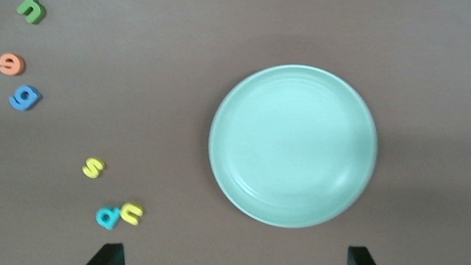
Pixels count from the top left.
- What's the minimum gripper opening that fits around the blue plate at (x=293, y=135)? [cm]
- 20.0 cm.
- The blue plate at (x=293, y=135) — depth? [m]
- 0.472 m.
